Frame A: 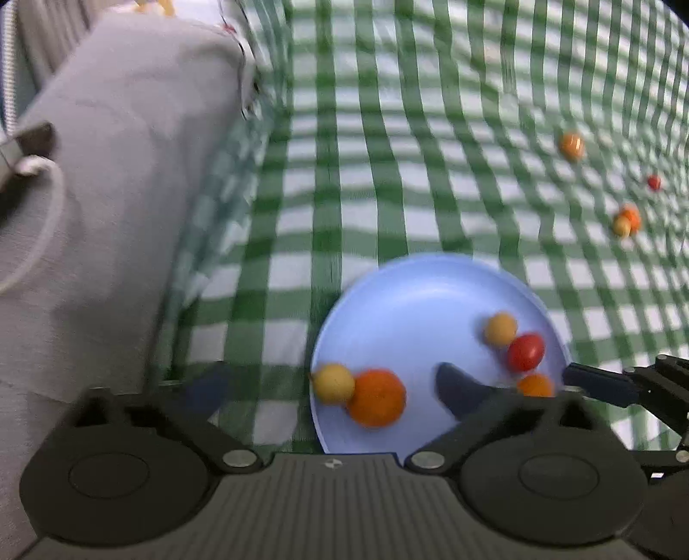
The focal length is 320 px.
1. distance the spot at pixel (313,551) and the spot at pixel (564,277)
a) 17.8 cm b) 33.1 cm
b
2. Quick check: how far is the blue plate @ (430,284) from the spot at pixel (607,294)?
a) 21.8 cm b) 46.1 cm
a
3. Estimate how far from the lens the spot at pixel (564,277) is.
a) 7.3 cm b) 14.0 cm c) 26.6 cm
c
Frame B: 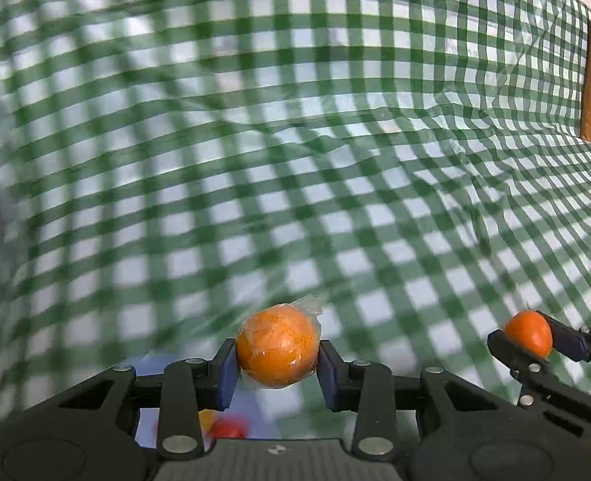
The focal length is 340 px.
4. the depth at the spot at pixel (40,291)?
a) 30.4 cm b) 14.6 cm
a
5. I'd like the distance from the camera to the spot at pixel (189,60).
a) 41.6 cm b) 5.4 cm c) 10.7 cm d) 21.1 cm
a
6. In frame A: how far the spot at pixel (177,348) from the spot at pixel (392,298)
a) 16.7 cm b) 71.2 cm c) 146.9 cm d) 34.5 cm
a
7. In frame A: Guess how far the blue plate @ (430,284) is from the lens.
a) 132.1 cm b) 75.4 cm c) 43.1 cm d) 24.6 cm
d
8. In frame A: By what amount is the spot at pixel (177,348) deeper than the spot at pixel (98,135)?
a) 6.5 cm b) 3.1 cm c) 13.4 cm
a
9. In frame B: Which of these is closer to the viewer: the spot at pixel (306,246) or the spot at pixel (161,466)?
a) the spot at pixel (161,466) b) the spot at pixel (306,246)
a
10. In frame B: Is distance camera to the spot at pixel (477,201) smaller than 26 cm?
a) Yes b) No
b
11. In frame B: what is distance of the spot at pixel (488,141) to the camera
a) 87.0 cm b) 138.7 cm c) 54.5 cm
c
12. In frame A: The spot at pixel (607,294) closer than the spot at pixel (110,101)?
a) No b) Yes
a
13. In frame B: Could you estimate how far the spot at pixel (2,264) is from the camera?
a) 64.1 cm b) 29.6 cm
b
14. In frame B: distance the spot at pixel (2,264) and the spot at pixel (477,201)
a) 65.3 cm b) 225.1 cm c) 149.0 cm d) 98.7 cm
a
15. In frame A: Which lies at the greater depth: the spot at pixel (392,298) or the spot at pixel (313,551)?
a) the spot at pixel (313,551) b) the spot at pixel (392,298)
b
